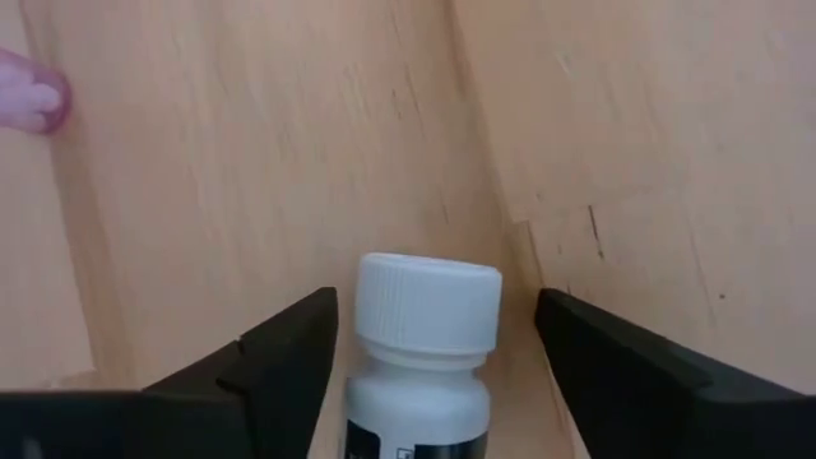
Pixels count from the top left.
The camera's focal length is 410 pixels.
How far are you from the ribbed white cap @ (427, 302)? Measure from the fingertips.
26 millimeters

